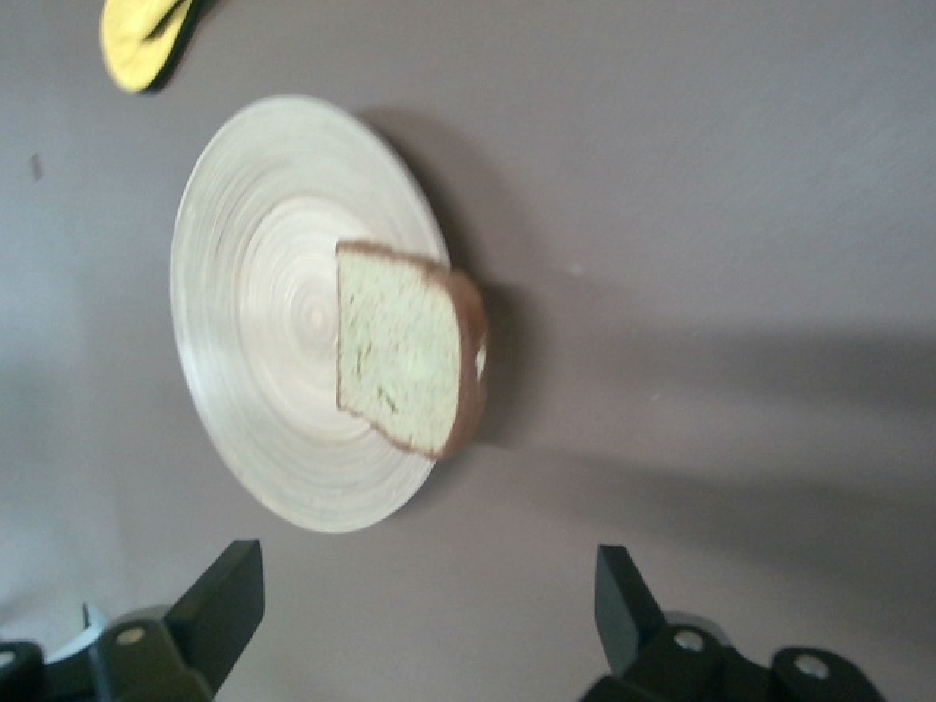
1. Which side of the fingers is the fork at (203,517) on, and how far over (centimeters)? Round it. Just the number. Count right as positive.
not visible
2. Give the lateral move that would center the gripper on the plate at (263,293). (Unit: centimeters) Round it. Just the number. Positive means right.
-15
